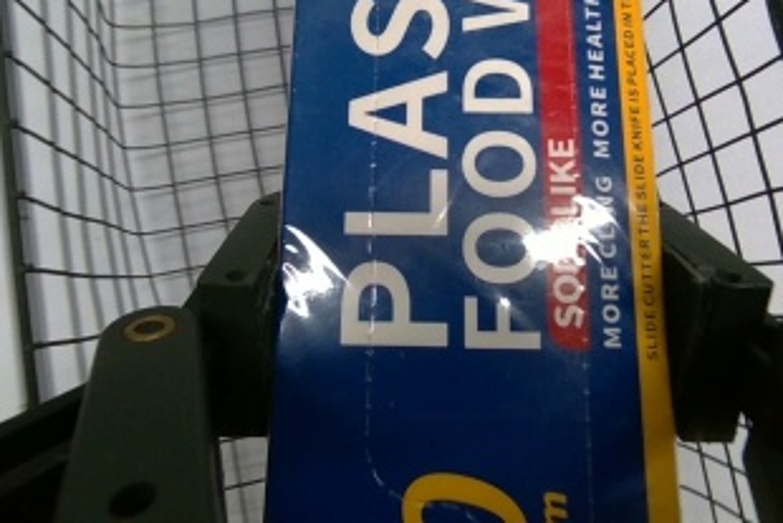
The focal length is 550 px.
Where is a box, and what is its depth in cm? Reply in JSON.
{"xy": [471, 400], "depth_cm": 7.3}
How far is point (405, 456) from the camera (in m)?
0.072
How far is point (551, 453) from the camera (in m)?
0.072
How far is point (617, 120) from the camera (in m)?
0.081
